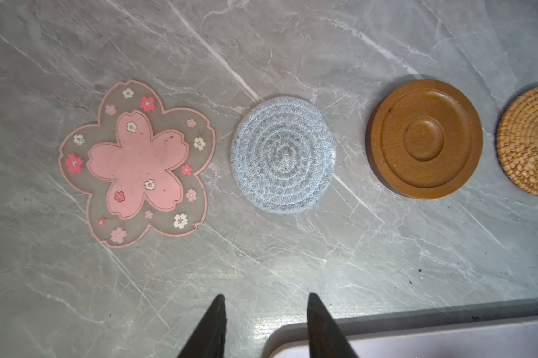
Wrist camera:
The pink flower-shaped coaster at pixel (133, 160) — left of the gripper or not?
=> yes
What horizontal-and-vertical displacement aligns the gripper with the pale blue-grey crocheted round coaster at pixel (283, 143), in cm? Roughly is fine. Spell it out.
=> two centimetres to the right, then three centimetres up
How should I move — left/right, up/down — so the gripper aims at the pink flower at pixel (74, 162), in cm? Roughly is fine. Spell it out.
=> nineteen centimetres to the left, then one centimetre up
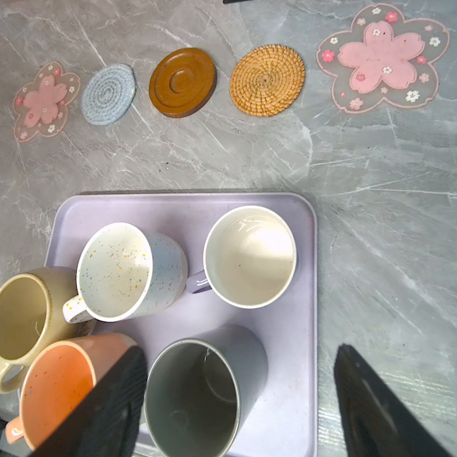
The tan woven rattan coaster at pixel (270, 72) — left of the gripper or not?
=> no
What horizontal-and-vertical displacement aligns the gripper with the pink flower coaster at pixel (378, 57), in cm? Roughly is fine. Spell it out.
=> eighteen centimetres to the right, then seven centimetres up
How should I move — left/right, up/down — so the gripper aims at the tray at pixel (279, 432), in cm? Roughly is fine. Spell it out.
=> four centimetres to the right, then twenty-five centimetres down
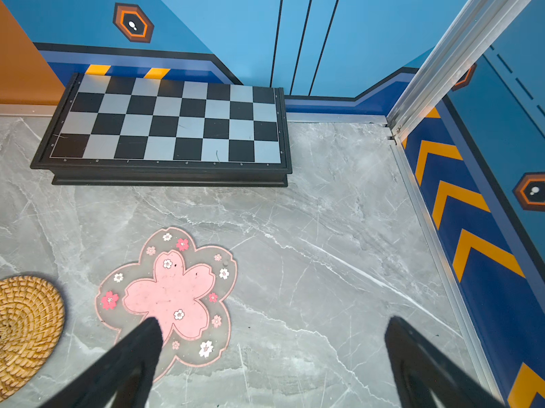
The pink flower at pixel (109, 301) — left of the gripper or not?
=> yes
What horizontal-and-vertical displacement aligns the gripper with the checkerboard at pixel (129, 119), in cm? Roughly is fine. Spell it out.
=> nineteen centimetres to the left, then three centimetres up
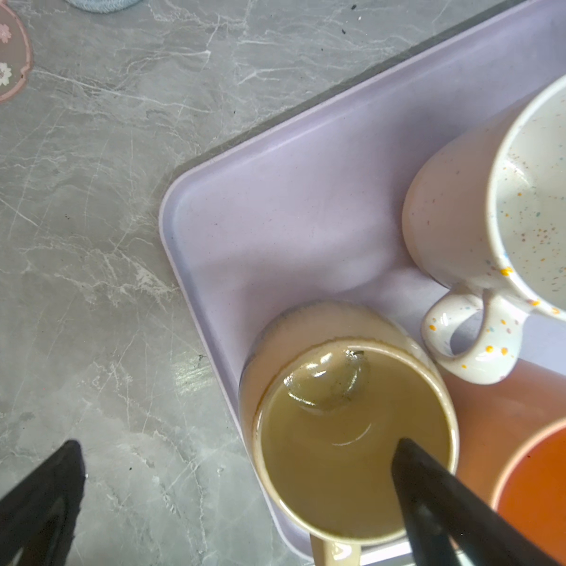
The tray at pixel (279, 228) — left of the gripper or not?
=> no
What horizontal-and-vertical displacement aligns the gripper with the white cup at pixel (553, 209), in cm? Roughly is fine. Spell it out.
=> eighteen centimetres to the right, then four centimetres up
